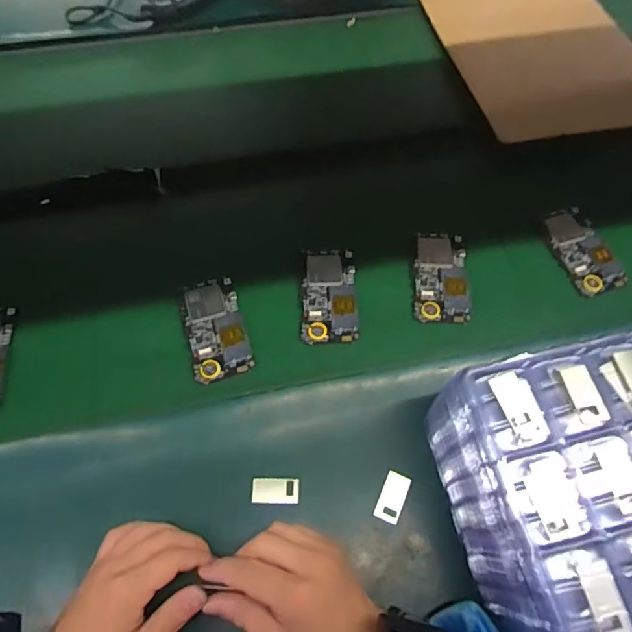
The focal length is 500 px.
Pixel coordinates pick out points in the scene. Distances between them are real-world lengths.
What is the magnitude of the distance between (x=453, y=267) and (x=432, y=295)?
0.049 metres

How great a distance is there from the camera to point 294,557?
370 mm

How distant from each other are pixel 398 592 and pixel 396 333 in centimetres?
25.6

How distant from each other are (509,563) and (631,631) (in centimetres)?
7.7

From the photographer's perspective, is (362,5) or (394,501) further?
(362,5)

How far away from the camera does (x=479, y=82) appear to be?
0.742m

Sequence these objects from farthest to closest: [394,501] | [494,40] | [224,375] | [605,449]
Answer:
[494,40] → [224,375] → [394,501] → [605,449]

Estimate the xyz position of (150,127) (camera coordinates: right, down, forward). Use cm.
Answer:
(-24.0, -27.4, 72.4)

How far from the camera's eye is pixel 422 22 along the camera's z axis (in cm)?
82.6

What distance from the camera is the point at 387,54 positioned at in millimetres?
805

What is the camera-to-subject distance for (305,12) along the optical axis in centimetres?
84.9

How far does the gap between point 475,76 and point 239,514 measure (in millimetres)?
687

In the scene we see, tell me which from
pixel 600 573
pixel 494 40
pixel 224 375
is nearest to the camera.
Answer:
pixel 600 573

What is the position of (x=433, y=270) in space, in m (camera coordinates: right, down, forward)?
(0.140, -0.054, 0.597)

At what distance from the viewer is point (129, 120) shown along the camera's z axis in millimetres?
721

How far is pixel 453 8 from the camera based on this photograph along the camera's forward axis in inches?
33.22

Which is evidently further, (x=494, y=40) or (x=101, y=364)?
(x=494, y=40)

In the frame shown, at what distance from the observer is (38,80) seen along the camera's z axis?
82.5 cm

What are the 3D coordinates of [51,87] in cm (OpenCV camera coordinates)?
(-43.9, -37.9, 82.9)

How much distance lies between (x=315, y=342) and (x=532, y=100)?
48.2 cm

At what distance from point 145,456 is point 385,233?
401 millimetres

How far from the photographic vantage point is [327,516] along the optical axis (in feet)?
1.543

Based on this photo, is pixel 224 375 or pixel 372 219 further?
pixel 372 219
